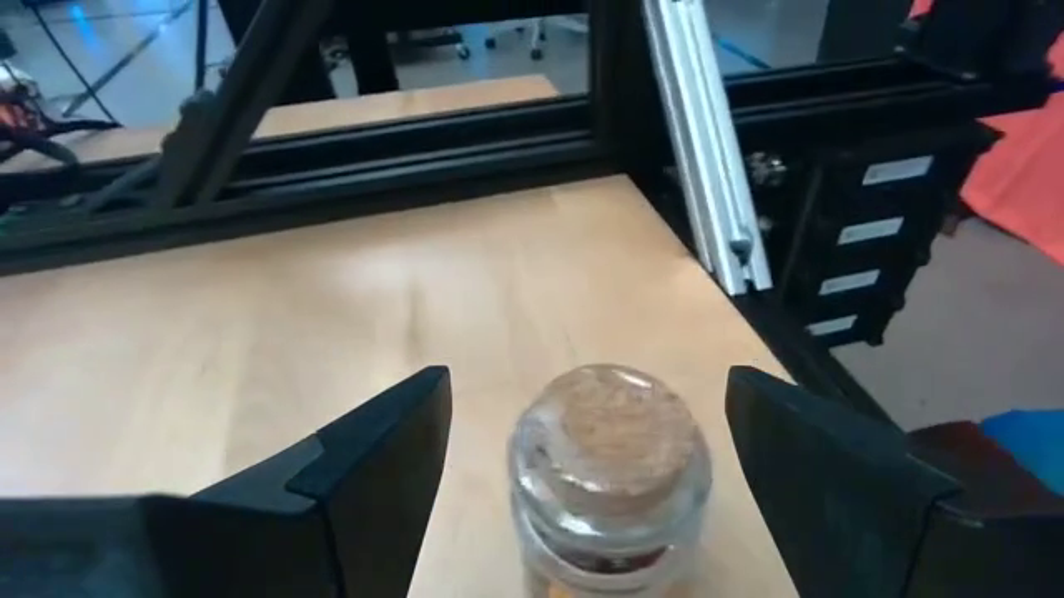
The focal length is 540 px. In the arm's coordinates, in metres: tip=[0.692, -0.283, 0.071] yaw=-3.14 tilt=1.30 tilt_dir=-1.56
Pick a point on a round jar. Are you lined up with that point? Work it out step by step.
Round jar: at (610, 457)
Going straight down, the gripper lands at: (586, 398)
Error right in the picture ≈ 0.004 m
Error up in the picture ≈ -0.017 m
Picture right, in the arm's axes = (cos(yaw), sin(yaw)) = (cos(-3.14), sin(-3.14)) = (-1.000, -0.002)
Picture up, in the arm's axes = (-sin(yaw), cos(yaw)) = (0.002, -1.000)
Move = error right · picture right + error up · picture up = 0.004 · (-1.000, -0.002) + (-0.017) · (0.002, -1.000) = (-0.004, 0.017) m
Target = tip + move = (0.692, -0.283) + (-0.004, 0.017) = (0.688, -0.266) m
Length of the move = √((-0.004)² + 0.017²) = 0.017 m
Lined up (within 0.02 m)? 0.017 < 0.02, so yes
